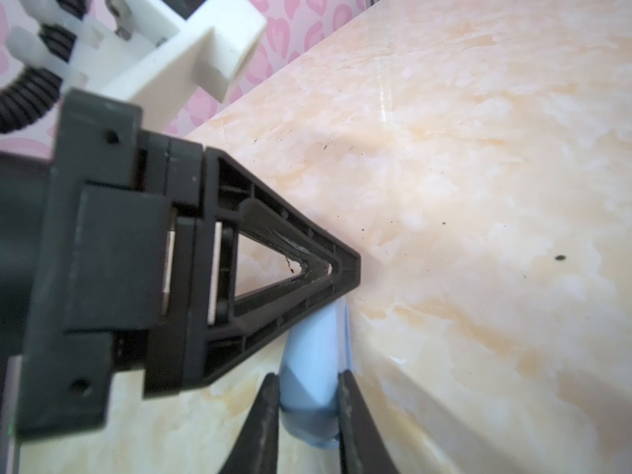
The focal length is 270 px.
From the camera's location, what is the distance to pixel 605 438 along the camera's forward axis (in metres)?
0.09

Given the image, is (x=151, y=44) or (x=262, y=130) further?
(x=262, y=130)

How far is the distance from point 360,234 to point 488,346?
0.09 metres

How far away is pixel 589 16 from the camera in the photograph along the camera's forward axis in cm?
25.1

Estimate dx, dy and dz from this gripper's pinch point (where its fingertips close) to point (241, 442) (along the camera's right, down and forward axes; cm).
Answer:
(-1.4, -0.4, -3.0)

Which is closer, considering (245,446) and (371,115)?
(245,446)

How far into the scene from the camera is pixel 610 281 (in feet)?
0.39

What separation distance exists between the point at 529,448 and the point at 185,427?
144 millimetres

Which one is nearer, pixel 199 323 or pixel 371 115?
pixel 199 323

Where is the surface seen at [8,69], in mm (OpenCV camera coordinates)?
(-364, -185, 300)

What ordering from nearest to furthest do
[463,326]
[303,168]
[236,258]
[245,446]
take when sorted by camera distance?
[245,446]
[236,258]
[463,326]
[303,168]

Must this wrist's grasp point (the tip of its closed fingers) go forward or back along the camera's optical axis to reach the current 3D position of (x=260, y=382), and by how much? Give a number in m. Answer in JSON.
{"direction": "forward", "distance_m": 0.038}

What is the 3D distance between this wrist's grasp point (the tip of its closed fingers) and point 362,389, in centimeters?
3.7

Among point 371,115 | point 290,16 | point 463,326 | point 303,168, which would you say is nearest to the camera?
point 463,326

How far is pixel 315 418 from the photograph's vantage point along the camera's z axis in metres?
0.08

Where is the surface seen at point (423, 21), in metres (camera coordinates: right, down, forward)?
(0.142, -0.268, 0.358)

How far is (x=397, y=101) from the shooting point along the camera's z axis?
25.6 cm

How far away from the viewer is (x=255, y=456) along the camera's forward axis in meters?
0.06

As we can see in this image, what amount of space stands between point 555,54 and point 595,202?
16.5 centimetres

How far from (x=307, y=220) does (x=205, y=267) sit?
0.04m

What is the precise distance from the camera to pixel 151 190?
0.214 feet

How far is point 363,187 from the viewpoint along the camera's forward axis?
0.649 feet

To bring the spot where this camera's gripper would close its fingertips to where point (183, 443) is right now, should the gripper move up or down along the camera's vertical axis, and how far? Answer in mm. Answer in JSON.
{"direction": "down", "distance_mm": 42}

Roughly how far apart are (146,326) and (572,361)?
147 millimetres

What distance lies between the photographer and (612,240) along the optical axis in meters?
0.13

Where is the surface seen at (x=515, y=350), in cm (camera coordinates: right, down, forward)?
(8.3, 4.4, 11.3)
